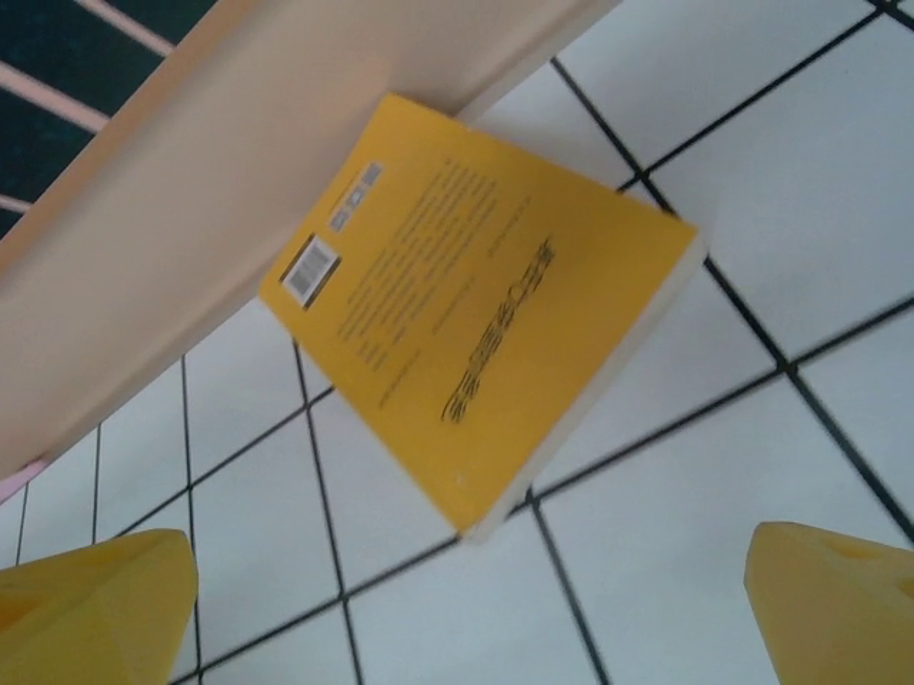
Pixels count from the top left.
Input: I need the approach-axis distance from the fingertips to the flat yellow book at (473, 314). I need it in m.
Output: Along the tool axis, the flat yellow book at (473, 314) sits beyond the tool tip by 0.155 meters.
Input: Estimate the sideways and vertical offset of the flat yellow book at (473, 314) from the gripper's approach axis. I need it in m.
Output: In gripper coordinates, pointing the fingers straight at the flat yellow book at (473, 314) calls for a shift of 0.005 meters right and 0.022 meters down.
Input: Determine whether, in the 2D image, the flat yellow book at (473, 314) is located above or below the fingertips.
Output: The flat yellow book at (473, 314) appears above the fingertips in the 2D image.
